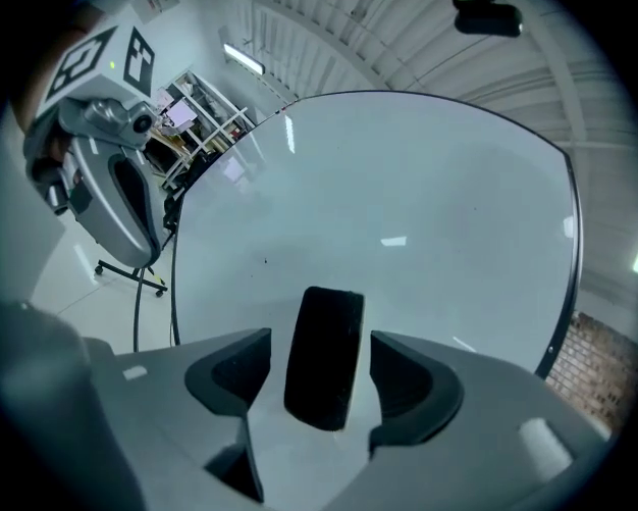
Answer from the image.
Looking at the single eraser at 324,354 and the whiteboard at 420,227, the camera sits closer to the single eraser.
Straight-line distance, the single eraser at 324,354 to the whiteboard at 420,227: 15.3 cm.
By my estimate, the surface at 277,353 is 14.4 cm from the camera.
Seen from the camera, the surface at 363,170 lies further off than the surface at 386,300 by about 8.4 cm.
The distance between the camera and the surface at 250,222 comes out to 25.8 cm.
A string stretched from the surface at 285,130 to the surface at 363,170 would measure 43.3 cm.
